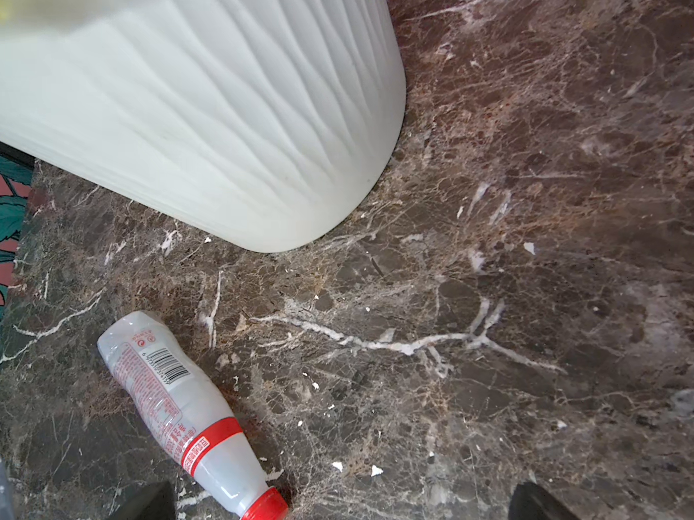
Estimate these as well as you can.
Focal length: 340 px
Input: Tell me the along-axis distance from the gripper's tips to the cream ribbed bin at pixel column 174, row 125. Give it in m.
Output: 0.109 meters from the fingertips.
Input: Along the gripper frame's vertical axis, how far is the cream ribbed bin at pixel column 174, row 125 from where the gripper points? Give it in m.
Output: For the arm to point straight at the cream ribbed bin at pixel column 174, row 125, its up/down shift in the gripper's own frame is 0.087 meters up.
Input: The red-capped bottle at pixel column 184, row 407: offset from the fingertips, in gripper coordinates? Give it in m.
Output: Move 0.112 meters left, 0.082 meters down and 0.124 meters forward.
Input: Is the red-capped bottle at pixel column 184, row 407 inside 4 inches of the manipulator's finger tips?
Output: no
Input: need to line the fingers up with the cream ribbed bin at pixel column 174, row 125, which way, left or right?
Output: Left, no doubt.
